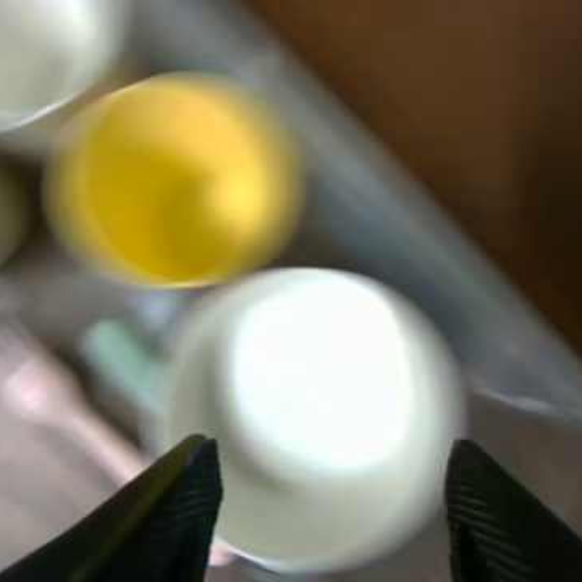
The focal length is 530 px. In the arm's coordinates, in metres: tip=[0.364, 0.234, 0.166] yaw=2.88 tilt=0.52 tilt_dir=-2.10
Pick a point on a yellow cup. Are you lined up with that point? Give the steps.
Yellow cup: at (175, 194)
Where the gripper would land: (280, 390)
Offset right in the image ≈ -0.048 m
Offset up in the image ≈ 0.087 m
Image right, in the arm's axes = (cos(yaw), sin(yaw)) = (cos(2.88), sin(2.88)) = (-0.966, 0.259)
Image up, in the arm's axes = (-sin(yaw), cos(yaw)) = (-0.259, -0.966)
Move = offset right * image right + offset up * image up = -0.048 * (-0.966, 0.259) + 0.087 * (-0.259, -0.966) = (0.024, -0.096) m
Target = tip + move = (0.364, 0.234) + (0.024, -0.096) = (0.388, 0.138) m
Distance to move = sqrt(0.024^2 + (-0.096)^2) = 0.099 m
Lined up (within 0.02 m)? 0.099 >= 0.02, so no
